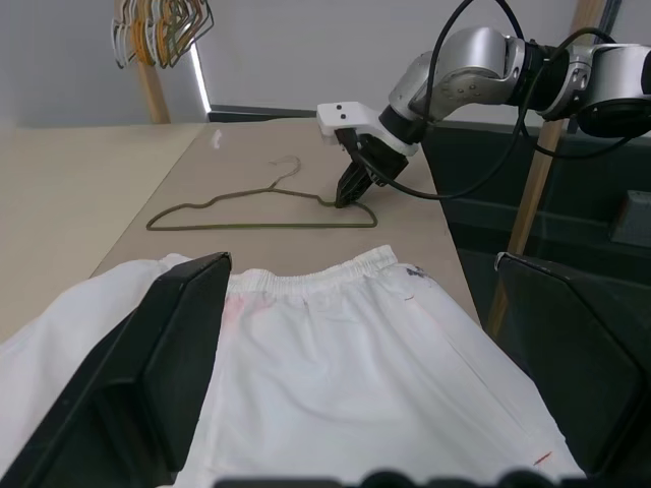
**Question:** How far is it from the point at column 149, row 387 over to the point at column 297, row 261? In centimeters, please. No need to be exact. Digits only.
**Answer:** 35

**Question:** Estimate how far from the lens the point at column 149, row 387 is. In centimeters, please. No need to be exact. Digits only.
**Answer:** 6

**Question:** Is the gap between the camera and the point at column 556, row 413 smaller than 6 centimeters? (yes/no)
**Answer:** No

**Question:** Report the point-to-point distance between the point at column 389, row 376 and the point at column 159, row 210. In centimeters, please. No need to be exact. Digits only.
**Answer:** 36

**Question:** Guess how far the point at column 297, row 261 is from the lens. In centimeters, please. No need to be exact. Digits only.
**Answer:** 41

